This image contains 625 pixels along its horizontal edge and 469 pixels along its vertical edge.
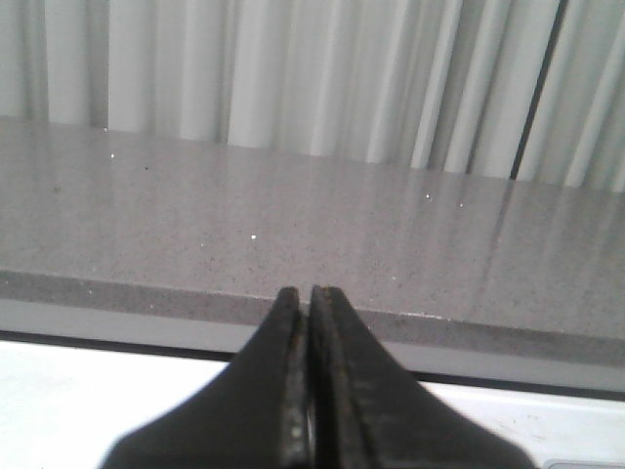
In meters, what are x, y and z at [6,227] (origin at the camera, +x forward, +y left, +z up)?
(0.616, 0.392, -0.018)

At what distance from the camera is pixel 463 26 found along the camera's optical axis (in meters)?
1.025

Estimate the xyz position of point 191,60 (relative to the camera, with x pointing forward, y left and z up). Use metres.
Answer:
(1.023, 0.258, 0.324)

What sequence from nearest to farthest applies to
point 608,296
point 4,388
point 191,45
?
point 4,388, point 608,296, point 191,45

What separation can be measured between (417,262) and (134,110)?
2.444 feet

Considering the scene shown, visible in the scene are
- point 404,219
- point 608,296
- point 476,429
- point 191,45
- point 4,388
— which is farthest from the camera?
point 191,45

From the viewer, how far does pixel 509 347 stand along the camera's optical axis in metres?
0.550

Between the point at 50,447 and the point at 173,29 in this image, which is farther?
the point at 173,29

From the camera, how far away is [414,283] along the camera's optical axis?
0.605 meters

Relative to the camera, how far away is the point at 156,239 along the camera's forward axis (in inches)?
24.85

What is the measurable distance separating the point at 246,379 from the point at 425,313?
1.621ft

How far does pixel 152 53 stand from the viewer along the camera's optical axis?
104.7cm

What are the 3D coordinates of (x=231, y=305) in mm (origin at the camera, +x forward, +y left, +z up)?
(539, 92, -104)

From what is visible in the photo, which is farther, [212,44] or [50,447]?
[212,44]

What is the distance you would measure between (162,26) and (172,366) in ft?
2.503

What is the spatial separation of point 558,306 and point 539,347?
0.073m

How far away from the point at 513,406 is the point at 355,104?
721 mm

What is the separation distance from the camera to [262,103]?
106.4 cm

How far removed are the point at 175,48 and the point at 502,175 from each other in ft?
2.603

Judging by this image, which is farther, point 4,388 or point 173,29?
point 173,29

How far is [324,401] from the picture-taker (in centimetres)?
8.9

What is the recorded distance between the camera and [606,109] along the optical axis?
106.9cm

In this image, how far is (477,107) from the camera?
3.521 feet
